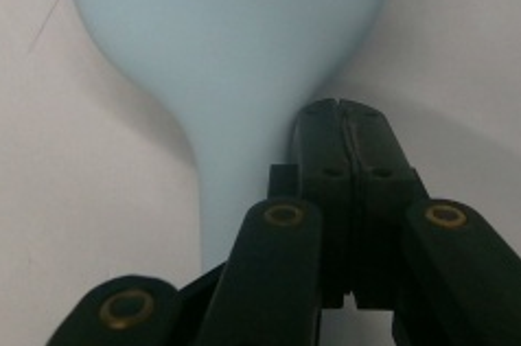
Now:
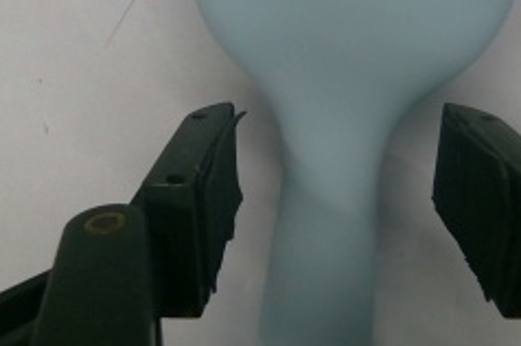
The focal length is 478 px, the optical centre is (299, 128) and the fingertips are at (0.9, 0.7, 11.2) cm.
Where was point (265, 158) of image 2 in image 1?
[173, 163]
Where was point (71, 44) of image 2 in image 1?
out of view
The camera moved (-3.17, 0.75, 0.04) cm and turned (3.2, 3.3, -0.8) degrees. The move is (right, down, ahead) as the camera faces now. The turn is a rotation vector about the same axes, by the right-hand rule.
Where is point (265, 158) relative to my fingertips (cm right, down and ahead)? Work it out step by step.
Same point in image 1: (173, 163)
Lens distortion: small
Without the rotation = (173, 163) rotated by (-3.2, -3.3, 0.8) degrees = (142, 189)
Disparity in x = 142 − 265 = -123 px
Pixels from centre = 142 − 299 = -157 px
Depth = (focal length × move right − pixels from centre × move ahead) / disparity = (478 × (-3.17) − (-157) × 0.04) / (-123) = (-1515.26 − (-6.28)) / (-123) = -1508.98 / (-123) = 12.3 cm
Right of the camera = (x − centre x) × depth / focal length = (265 − 299) × 12.3 / 478 = -0.9 cm
Down from the camera = (y − centre y) × depth / focal length = (158 − 128) × 12.3 / 478 = 0.8 cm
Offset = (right, down, depth) − fingertips = (-0.9, 0.8, 12.3) − (0.9, 0.7, 11.2) = (-1.8, 0.1, 1.1) cm
Between the fingers? maybe
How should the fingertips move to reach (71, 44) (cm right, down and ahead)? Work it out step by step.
Same point in image 1: out of view, so can't triangulate
Depth ≈ 13.3 cm
Right of the camera = (x − centre x) × depth / focal length = (71 − 299) × 13.3 / 478 = -6.3 cm
Down from the camera = (y − centre y) × depth / focal length = (44 − 128) × 13.3 / 478 = -2.3 cm
Offset = (right, down, depth) − fingertips = (-6.3, -2.3, 13.3) − (0.9, 0.7, 11.2) = (-7.2, -3.0, 2.1) cm
Between the fingers? no
